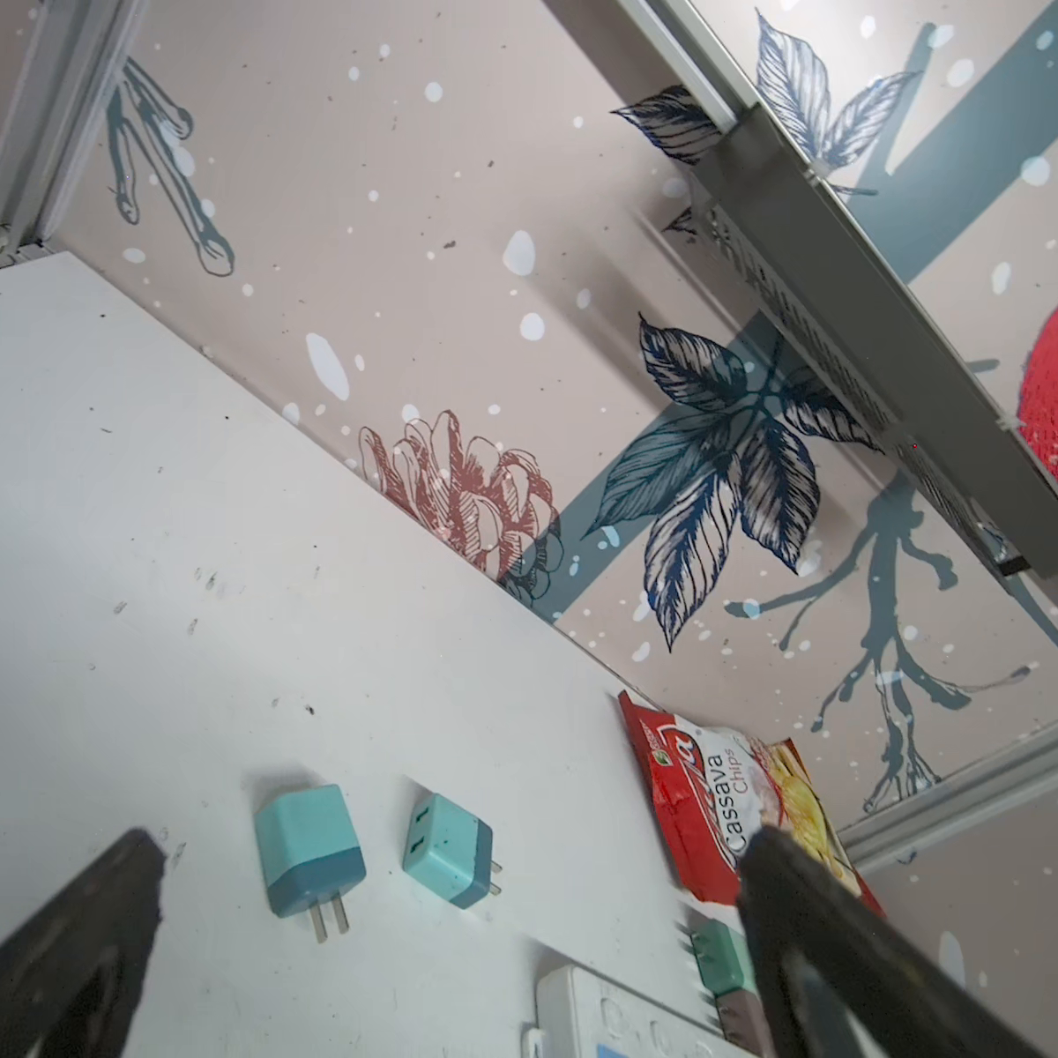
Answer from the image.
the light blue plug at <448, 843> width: 2 inches.
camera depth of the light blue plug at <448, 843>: 13 inches.
